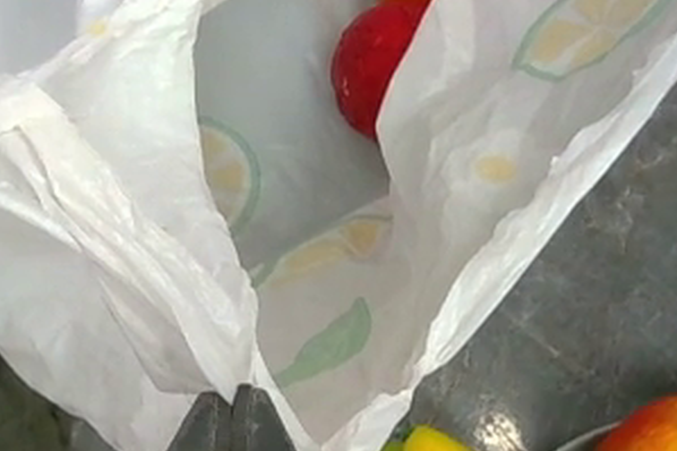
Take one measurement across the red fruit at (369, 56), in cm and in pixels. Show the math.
Real size ≈ 5.0 cm
Edges: (346, 116), (390, 4)
Size in the image = √((390 − 346)² + (116 − 4)²) = 120 px
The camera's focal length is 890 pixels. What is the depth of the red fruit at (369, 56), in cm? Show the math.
Distance from the camera = focal length × real size / size in the image = 890 × 5.0 / 120 = 37.1 cm
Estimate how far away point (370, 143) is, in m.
0.422
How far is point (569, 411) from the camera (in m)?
0.389
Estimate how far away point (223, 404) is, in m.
0.139
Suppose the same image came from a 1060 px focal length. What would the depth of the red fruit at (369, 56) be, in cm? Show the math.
Distance from the camera = focal length × real size / size in the image = 1060 × 5.0 / 120 = 44.2 cm
